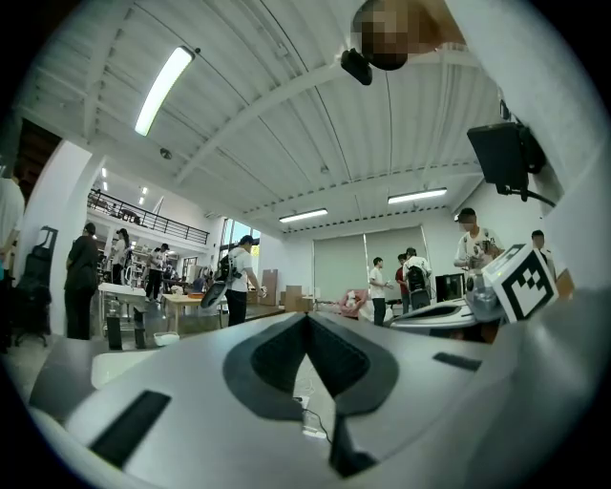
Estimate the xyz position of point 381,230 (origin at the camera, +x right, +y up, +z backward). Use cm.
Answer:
(209.4, 38.0, -376.5)

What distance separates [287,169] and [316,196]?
2.530 ft

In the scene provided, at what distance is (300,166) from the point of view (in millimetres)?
2043

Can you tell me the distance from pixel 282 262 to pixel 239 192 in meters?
2.756

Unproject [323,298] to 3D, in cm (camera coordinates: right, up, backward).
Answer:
(48.9, -161.3, -410.2)

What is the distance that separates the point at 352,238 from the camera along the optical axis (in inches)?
163.13

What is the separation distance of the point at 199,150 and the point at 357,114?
79.67 inches

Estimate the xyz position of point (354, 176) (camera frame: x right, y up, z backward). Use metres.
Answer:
(0.807, 1.145, -2.227)

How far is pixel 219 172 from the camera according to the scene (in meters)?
2.007

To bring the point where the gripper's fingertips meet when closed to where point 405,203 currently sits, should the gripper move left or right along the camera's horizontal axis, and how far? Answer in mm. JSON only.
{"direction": "right", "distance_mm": 2385}

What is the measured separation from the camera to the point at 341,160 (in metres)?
1.906

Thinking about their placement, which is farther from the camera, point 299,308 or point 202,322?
point 299,308

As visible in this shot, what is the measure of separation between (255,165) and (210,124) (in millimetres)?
862

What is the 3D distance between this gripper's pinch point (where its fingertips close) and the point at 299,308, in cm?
414.7

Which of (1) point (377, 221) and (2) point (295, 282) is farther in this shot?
(2) point (295, 282)

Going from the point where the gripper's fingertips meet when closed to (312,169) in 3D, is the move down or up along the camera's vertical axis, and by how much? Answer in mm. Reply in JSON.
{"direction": "up", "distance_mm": 1225}

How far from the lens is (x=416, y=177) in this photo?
6.266 ft

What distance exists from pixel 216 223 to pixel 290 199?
3.739 meters

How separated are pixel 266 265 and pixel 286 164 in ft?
12.109

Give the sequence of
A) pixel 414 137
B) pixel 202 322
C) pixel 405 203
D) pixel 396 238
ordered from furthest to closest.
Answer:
pixel 396 238
pixel 405 203
pixel 202 322
pixel 414 137

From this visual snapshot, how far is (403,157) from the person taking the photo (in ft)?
5.669

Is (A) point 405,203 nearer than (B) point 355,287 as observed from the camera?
Yes

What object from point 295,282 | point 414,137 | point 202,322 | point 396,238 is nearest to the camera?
point 414,137

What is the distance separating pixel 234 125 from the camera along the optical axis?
3.874 feet

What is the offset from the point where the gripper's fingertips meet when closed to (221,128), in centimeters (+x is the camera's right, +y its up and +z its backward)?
(-100.8, 140.8, -115.6)

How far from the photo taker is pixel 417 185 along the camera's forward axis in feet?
7.514

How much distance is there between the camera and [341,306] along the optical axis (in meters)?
3.280
